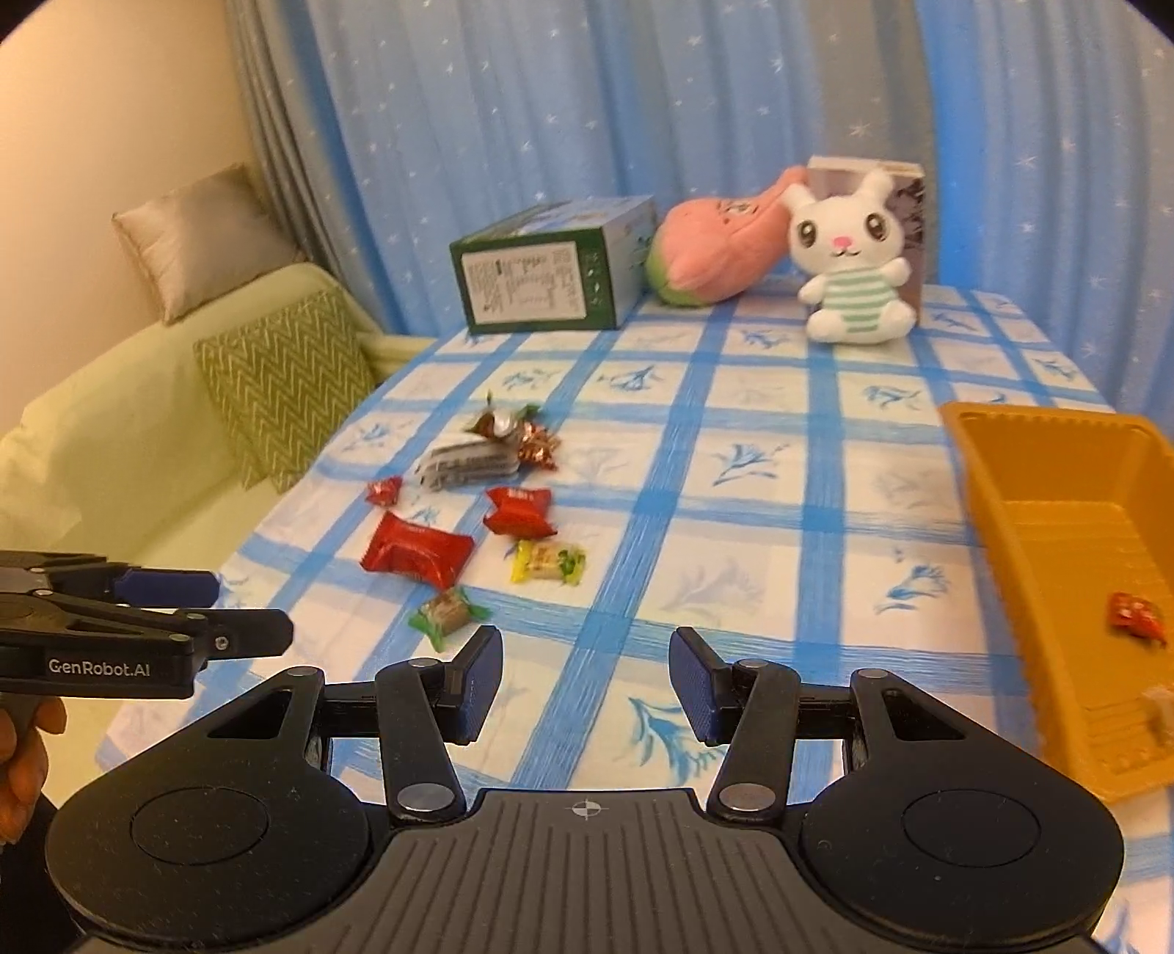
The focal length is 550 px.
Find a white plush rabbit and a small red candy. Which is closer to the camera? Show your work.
White plush rabbit: at (845, 240), depth ≈ 44.8 cm
Small red candy: at (430, 555), depth ≈ 33.7 cm
Depths: 33.7 < 44.8
Answer: small red candy
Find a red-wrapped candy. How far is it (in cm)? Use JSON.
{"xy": [381, 492], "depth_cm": 41.5}
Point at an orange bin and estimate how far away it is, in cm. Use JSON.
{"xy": [1057, 511], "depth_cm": 28.6}
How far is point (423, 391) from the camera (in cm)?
57.1
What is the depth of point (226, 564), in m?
0.394
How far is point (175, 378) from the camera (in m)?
0.983
